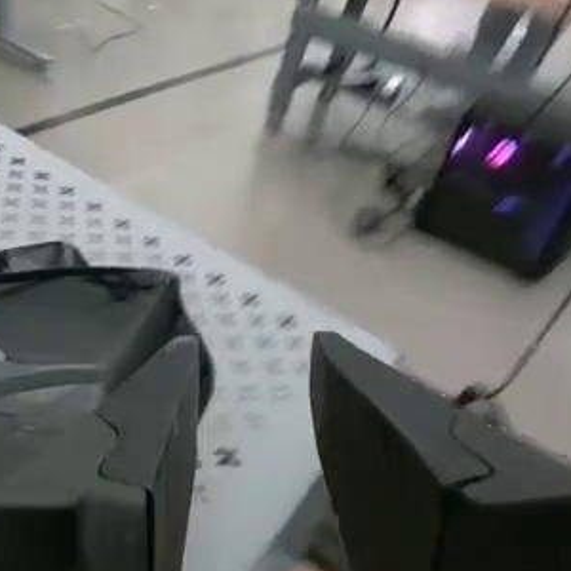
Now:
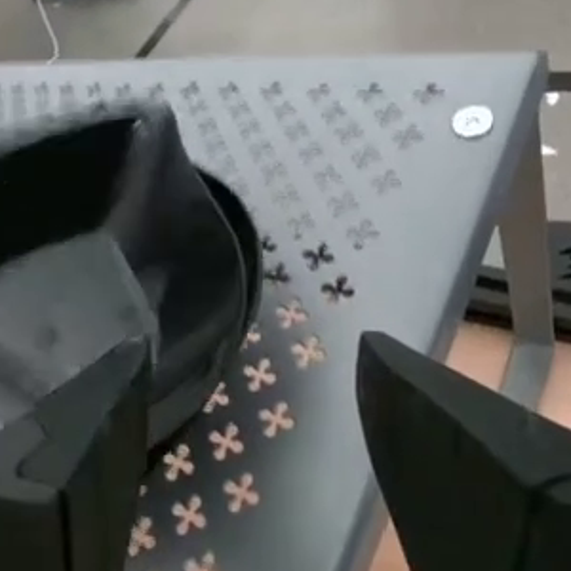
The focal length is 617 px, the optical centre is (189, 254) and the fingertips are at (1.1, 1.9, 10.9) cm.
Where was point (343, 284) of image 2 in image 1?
[234, 454]
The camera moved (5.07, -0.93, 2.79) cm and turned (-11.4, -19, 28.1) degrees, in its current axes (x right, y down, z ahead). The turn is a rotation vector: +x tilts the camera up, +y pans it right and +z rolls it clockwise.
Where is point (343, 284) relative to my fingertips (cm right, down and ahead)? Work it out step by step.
In image 1: (234, 454)
Lens distortion: small
Without the rotation = (234, 454) rotated by (11.4, 19, -28.1) degrees = (507, 243)
Parallax in x = 507 − 343 = 164 px
Pixels from centre = 507 − 189 = 318 px
Depth = (focal length × move right − pixels from centre × move ahead) / parallax = (617 × 5.07 − 318 × 2.79) / 164 = (3128.19 − 887.22) / 164 = 2240.97 / 164 = 13.7 cm
Right of the camera = (x − centre x) × depth / focal length = (343 − 189) × 13.7 / 617 = 3.4 cm
Down from the camera = (y − centre y) × depth / focal length = (284 − 254) × 13.7 / 617 = 0.7 cm
From the fingertips = (right, down, depth) − fingertips = (3.4, 0.7, 13.7) − (1.1, 1.9, 10.9) = (2.3, -1.2, 2.8) cm
Between the fingers? no
